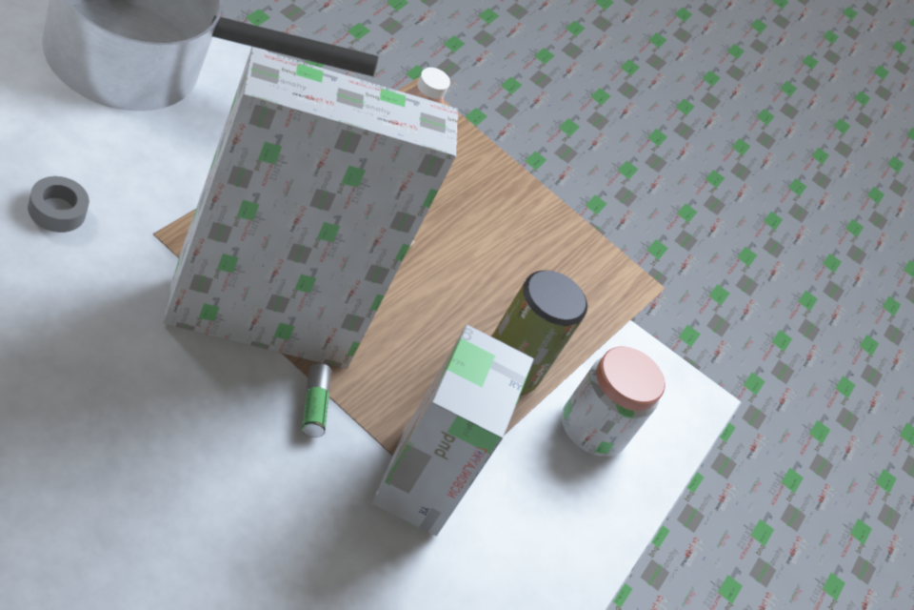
What's the depth of the box at pixel (453, 431) in this frame in m? Roughly is fine.
The box at pixel (453, 431) sits 1.2 m from the camera.
what depth is the spot at pixel (882, 539) at
Measure in m. Roughly is fine.
The spot at pixel (882, 539) appears at a camera distance of 2.7 m.
Judging from the image, how far is the box at pixel (453, 431) from the can at pixel (542, 321) in m? Roughly is fine.
The distance from the box at pixel (453, 431) to the can at pixel (542, 321) is 0.2 m.
Any idea how far the battery at pixel (316, 400) is from the pot at pixel (160, 66) in m? Roughly is fine.
Going straight from the battery at pixel (316, 400) to the pot at pixel (160, 66) covers 0.4 m.
Is the distance from the camera to the battery at pixel (316, 400) smaller than the distance from the camera to the spot at pixel (818, 322)? Reply YES or NO.
YES
